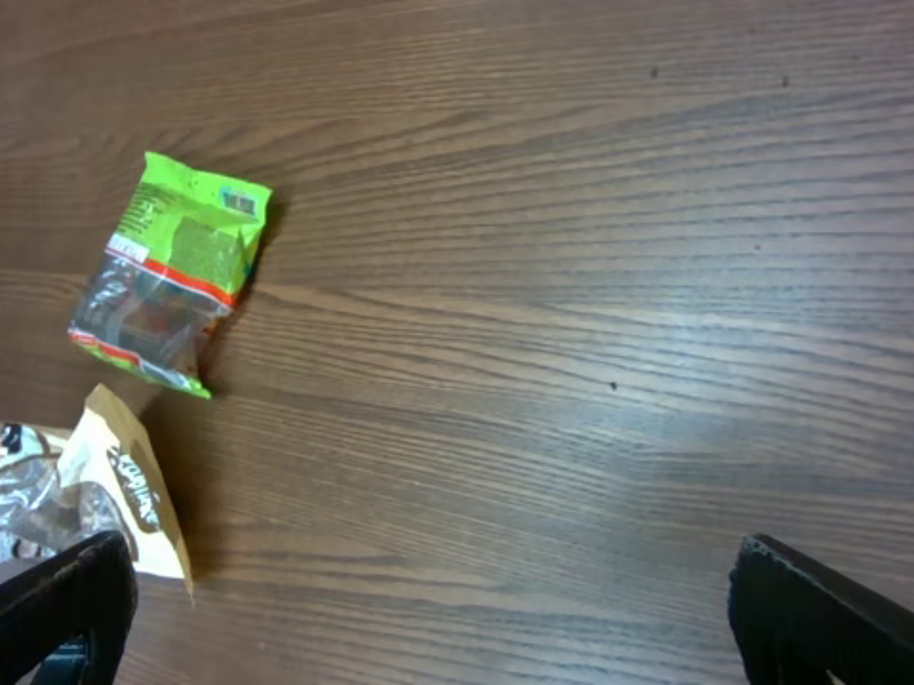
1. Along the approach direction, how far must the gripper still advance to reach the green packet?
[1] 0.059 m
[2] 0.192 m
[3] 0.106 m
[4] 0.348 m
[4]
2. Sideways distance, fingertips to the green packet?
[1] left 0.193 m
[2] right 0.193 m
[1]
